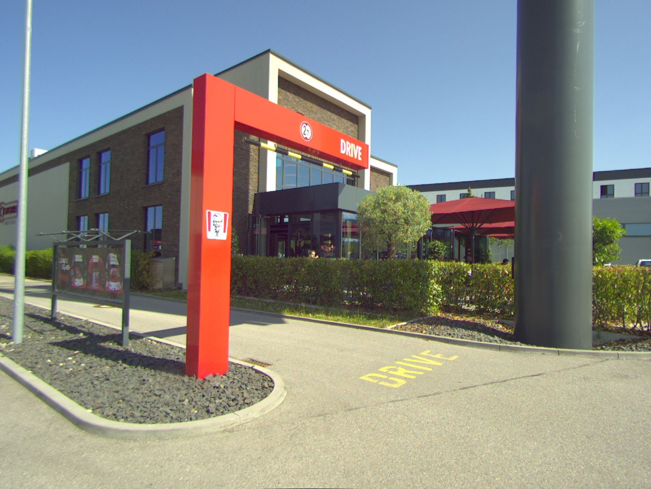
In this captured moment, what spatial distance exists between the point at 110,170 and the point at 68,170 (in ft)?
17.3

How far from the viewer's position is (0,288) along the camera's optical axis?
13.8m

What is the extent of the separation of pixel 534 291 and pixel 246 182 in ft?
40.1

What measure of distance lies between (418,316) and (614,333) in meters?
3.50

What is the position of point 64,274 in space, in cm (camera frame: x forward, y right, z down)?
(757, -505, 56)

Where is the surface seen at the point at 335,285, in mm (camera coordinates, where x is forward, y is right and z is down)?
(10152, 241, 994)

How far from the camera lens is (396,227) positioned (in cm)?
1051

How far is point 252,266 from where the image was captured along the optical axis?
12309 millimetres

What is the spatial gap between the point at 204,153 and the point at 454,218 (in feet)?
42.5

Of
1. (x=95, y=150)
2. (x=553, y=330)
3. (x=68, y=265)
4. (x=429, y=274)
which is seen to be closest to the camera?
(x=553, y=330)

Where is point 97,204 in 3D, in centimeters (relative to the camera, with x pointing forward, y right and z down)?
(1865, -1083, -181)

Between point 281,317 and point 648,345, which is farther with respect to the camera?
point 281,317

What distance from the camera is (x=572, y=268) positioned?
688 cm

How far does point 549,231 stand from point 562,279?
2.64 ft

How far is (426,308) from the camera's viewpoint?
30.4ft

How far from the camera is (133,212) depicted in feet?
53.7

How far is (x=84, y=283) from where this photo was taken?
276 inches

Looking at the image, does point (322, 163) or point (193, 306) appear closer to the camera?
point (193, 306)

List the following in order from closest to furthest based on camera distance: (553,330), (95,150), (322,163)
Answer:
(322,163), (553,330), (95,150)

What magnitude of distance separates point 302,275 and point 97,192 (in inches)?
523

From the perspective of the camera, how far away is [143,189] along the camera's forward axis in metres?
15.8

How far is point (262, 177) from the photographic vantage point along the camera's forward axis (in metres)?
16.8

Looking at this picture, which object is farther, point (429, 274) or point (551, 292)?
point (429, 274)
